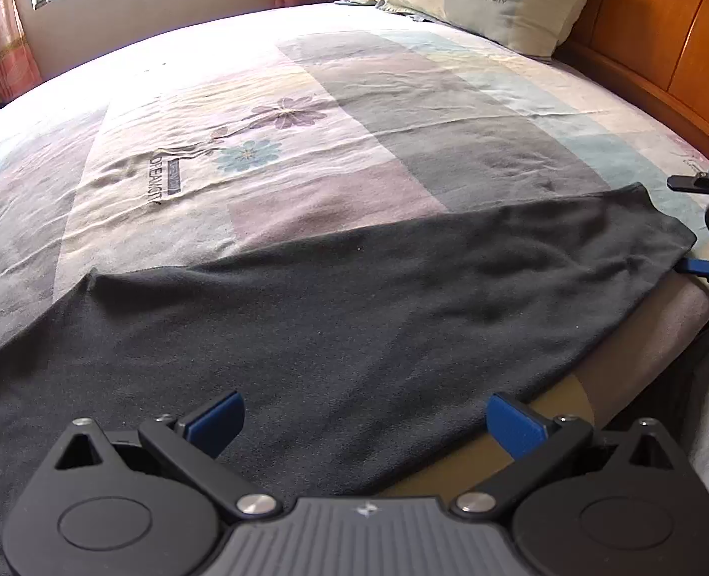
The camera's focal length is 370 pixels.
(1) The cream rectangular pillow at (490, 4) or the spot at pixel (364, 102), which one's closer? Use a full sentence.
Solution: Of the spot at pixel (364, 102) and the cream rectangular pillow at (490, 4), the shallower in depth is the spot at pixel (364, 102).
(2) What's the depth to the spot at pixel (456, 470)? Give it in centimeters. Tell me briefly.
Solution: The depth of the spot at pixel (456, 470) is 17.6 centimeters.
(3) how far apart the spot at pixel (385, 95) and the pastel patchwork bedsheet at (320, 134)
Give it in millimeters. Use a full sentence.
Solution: The vector from the spot at pixel (385, 95) to the pastel patchwork bedsheet at (320, 134) has a length of 147 millimeters.
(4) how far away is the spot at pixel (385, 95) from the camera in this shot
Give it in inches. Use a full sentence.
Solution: Seen from the camera, the spot at pixel (385, 95) lies at a depth of 18.6 inches.
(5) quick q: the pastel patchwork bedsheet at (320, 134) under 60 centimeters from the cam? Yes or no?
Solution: Yes.
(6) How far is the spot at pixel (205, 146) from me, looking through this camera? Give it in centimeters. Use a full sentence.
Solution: In camera coordinates, the spot at pixel (205, 146) has a depth of 38.6 centimeters.
